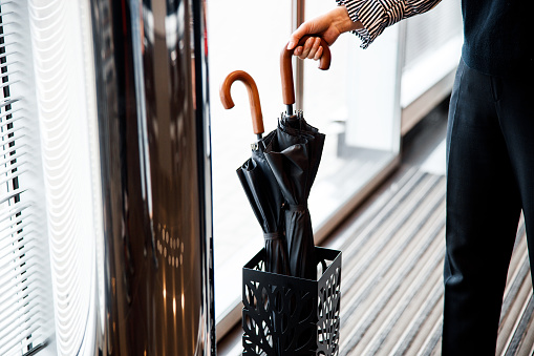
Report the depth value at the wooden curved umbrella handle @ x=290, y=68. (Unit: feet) 8.2
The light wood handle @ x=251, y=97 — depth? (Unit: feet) 8.2
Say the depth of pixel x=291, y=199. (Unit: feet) 8.1
